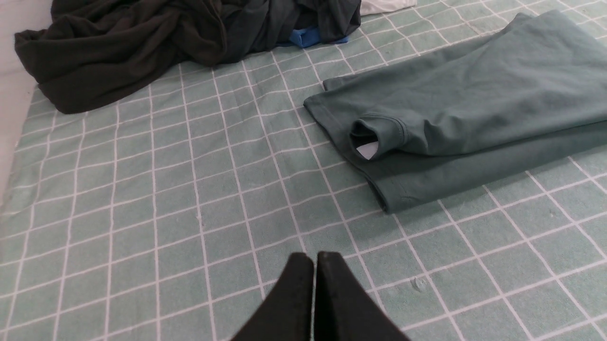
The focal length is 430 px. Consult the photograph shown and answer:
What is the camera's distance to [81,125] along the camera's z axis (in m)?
0.60

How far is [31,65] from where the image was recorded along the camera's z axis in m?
0.60

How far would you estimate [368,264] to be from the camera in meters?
0.39

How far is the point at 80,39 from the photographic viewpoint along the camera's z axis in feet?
1.92

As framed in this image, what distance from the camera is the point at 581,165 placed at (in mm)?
427

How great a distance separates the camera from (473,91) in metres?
0.46

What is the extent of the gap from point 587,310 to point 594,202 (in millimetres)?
113

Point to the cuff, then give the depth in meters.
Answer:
[374, 137], 0.428 meters

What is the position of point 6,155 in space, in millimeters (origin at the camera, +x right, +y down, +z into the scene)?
(-417, -29, 599)

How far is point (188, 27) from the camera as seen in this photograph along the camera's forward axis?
0.62 m

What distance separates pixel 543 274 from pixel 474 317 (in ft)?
0.23

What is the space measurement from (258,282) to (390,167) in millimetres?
167

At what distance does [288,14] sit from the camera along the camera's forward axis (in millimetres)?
639

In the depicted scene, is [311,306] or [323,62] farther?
[323,62]

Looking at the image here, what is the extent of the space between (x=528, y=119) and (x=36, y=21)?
0.79 meters

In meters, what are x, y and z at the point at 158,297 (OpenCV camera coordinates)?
(-0.136, 0.112, 0.398)

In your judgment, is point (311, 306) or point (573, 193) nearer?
point (311, 306)

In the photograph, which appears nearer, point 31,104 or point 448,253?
point 448,253
